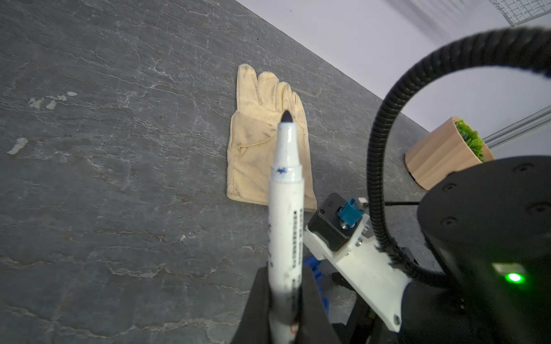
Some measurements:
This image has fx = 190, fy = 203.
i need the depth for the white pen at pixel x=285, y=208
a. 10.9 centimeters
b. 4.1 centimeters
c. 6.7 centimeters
c

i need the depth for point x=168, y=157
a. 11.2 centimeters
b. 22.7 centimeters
b

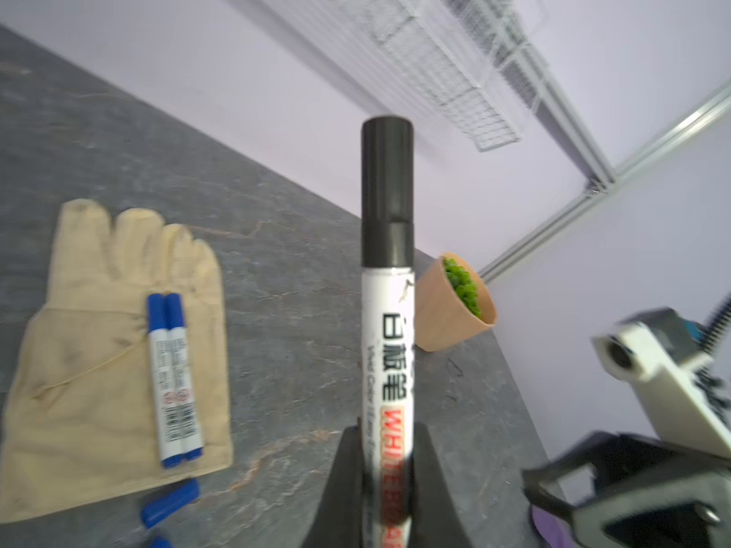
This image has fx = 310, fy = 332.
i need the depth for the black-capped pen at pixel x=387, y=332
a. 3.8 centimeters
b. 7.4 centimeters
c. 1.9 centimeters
b

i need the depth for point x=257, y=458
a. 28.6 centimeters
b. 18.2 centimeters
a

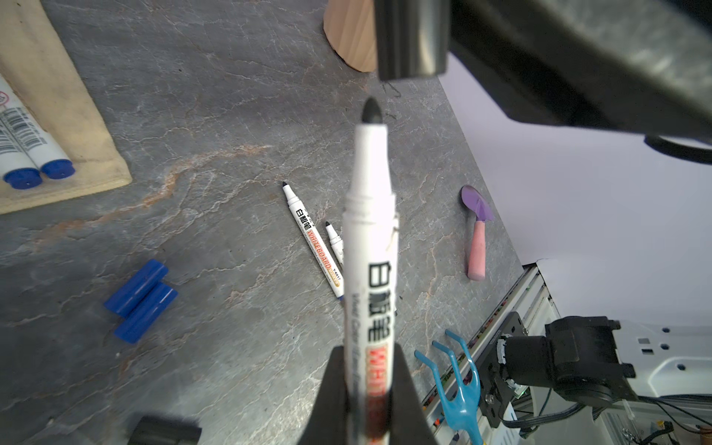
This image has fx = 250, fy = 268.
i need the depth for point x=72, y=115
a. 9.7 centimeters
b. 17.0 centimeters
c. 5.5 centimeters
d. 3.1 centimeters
b

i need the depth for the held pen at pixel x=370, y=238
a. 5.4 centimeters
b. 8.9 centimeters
a

